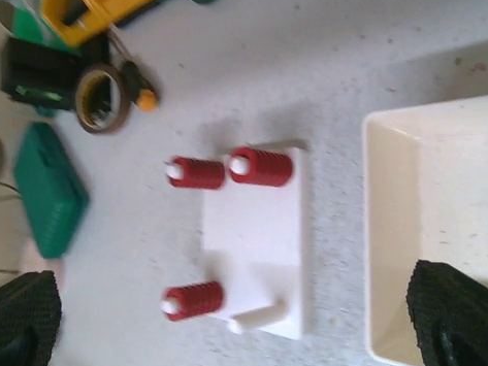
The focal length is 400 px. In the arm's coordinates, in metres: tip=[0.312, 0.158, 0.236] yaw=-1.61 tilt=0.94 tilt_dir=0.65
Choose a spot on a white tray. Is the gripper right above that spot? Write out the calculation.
White tray: pixel (459, 171)
Where the gripper would land: (459, 251)
Gap right in the picture ~ 0.006 m
Gap up in the picture ~ 0.052 m
Picture right, in the arm's axes = (cos(yaw), sin(yaw)) = (cos(-1.61), sin(-1.61)) = (-0.039, -0.999)
Picture up, in the arm's axes = (-sin(yaw), cos(yaw)) = (0.999, -0.039)
Move = gap right * picture right + gap up * picture up = 0.006 * (-0.039, -0.999) + 0.052 * (0.999, -0.039) = (0.052, -0.008) m
Goal = tip + move = (0.312, 0.158) + (0.052, -0.008) = (0.364, 0.150) m
Distance to move = sqrt(0.052**2 + (-0.008)**2) = 0.053 m
Lined up (within 0.02 m)? 0.053 >= 0.02, so no
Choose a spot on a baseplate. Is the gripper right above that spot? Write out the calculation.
Baseplate: pixel (253, 225)
Where the gripper would land: (459, 251)
Gap right in the picture ~ -0.168 m
Gap up in the picture ~ 0.019 m
Picture right, in the arm's axes = (cos(yaw), sin(yaw)) = (cos(-1.61), sin(-1.61)) = (-0.039, -0.999)
Picture up, in the arm's axes = (-sin(yaw), cos(yaw)) = (0.999, -0.039)
Move = gap right * picture right + gap up * picture up = -0.168 * (-0.039, -0.999) + 0.019 * (0.999, -0.039) = (0.026, 0.167) m
Goal = tip + move = (0.312, 0.158) + (0.026, 0.167) = (0.338, 0.325) m
Distance to move = sqrt(0.026**2 + 0.167**2) = 0.169 m
Lined up (within 0.02 m)? 0.169 >= 0.02, so no
